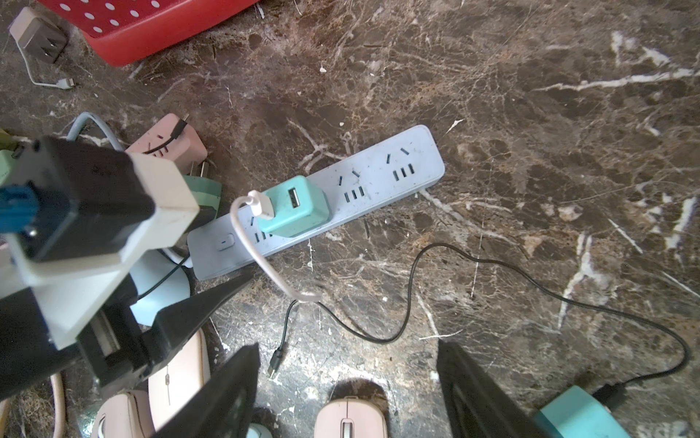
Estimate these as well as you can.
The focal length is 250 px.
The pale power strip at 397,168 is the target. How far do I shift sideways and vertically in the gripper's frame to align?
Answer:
right by 0.037 m, up by 0.033 m
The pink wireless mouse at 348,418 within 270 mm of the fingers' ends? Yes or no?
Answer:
yes
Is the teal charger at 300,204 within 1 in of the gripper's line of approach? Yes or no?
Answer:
no
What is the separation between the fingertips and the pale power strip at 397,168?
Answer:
around 0.138 m
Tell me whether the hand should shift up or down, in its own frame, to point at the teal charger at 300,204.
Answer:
up
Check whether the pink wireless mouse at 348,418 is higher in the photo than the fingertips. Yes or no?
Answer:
no
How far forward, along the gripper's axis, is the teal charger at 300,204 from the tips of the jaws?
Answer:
around 0.081 m
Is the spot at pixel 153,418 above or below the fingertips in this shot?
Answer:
below
